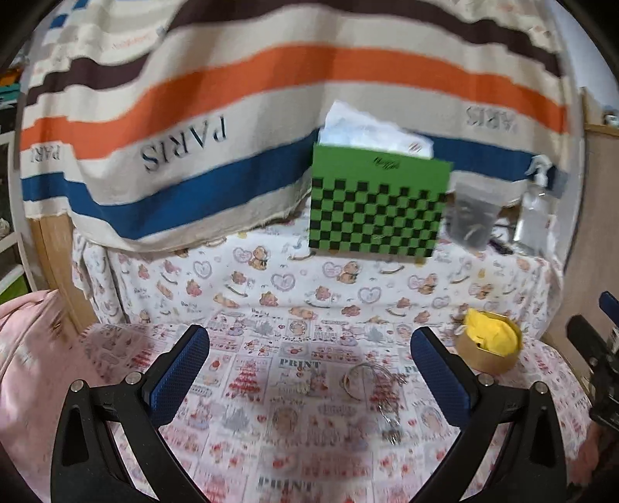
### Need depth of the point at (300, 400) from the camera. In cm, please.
24 centimeters

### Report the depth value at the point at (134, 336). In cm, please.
31 centimeters

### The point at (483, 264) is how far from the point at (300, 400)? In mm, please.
349 millimeters

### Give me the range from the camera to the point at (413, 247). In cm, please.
30 centimeters

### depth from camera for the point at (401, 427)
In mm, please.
206 millimeters

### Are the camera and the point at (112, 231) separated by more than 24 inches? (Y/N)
N

